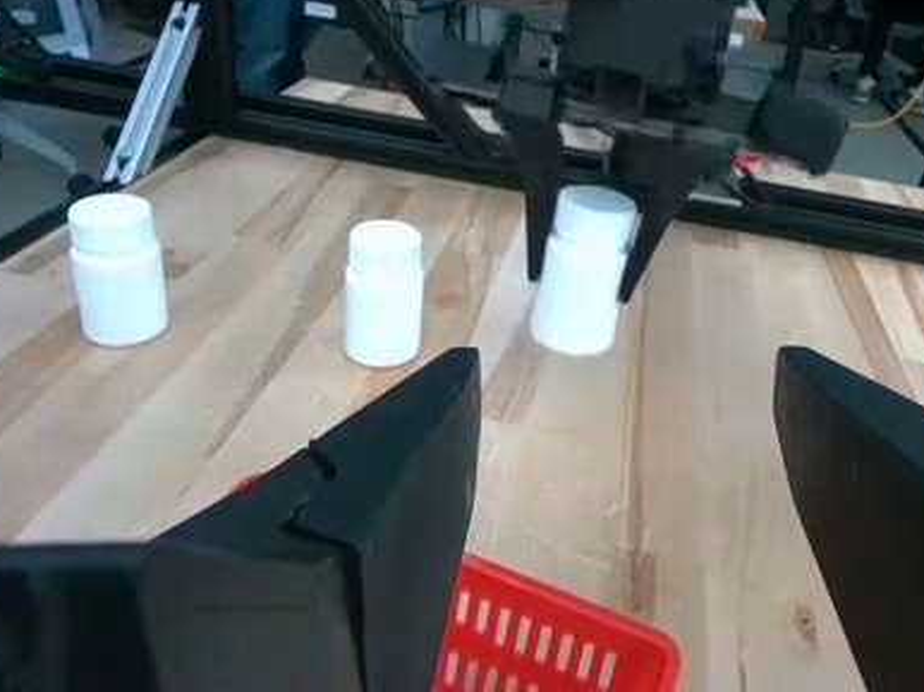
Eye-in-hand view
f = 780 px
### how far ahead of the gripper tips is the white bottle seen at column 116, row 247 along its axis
25.7 centimetres.

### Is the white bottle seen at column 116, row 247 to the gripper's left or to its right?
Left.

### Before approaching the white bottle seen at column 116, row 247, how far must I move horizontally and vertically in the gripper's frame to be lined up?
Left: 23.2 centimetres, down: 7.2 centimetres.

